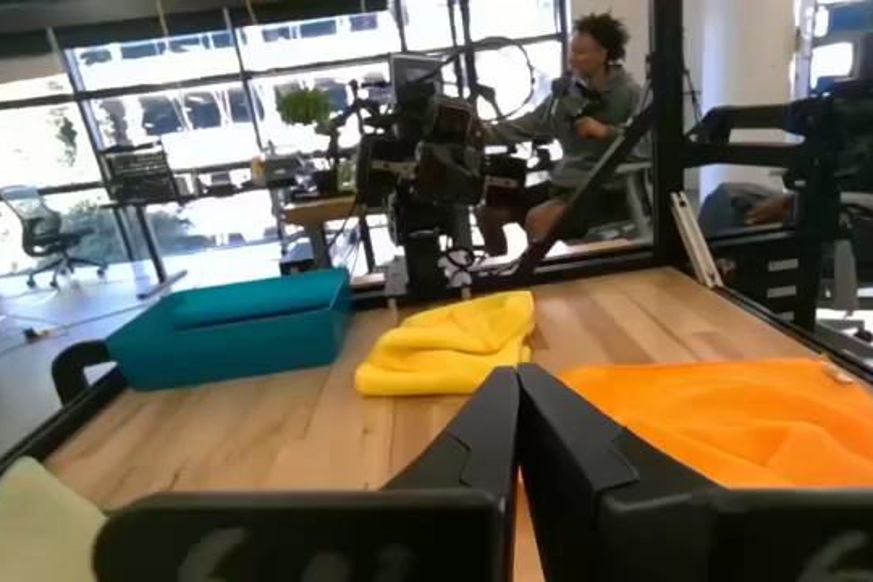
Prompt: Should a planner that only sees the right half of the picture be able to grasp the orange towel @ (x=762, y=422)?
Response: yes

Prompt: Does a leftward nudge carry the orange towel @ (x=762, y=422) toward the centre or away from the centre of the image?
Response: toward the centre

